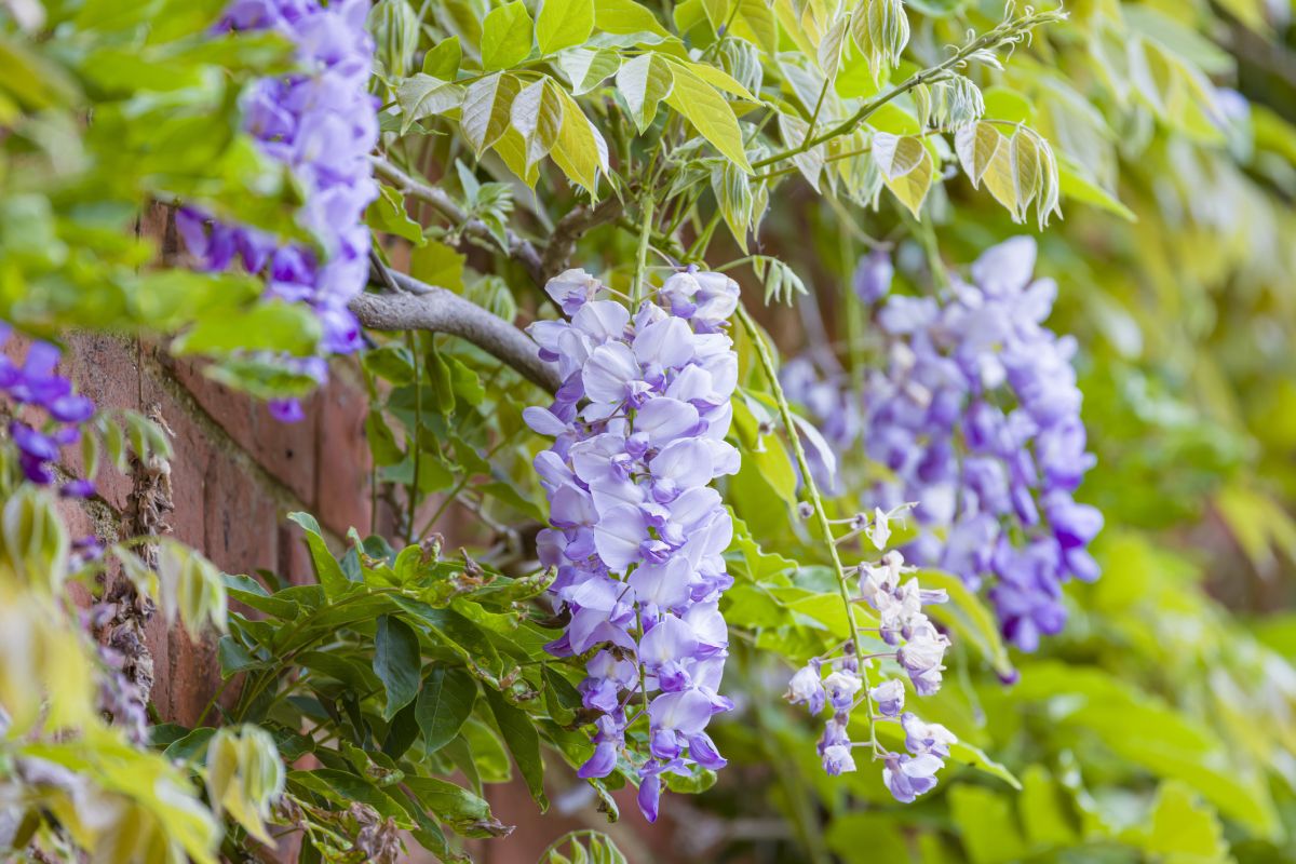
- Looking at this photo, what's the depth of the thin green stem near (808, 494) in centimeters?
- about 81.4 centimetres
